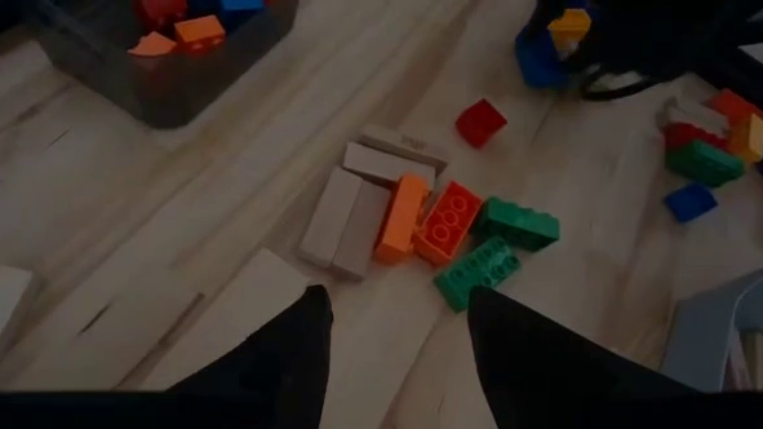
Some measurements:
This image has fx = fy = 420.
If the green brick at 484,266 is going to bump into the plain tan wooden block at 355,251 by moving sideways, it has to move which way in the picture, left or right?
Left.

Suppose a pointer is wrongly resting on the plain tan wooden block at 355,251 instead of the green brick at 484,266. To fix it, should it slide left or right in the picture?
Right.

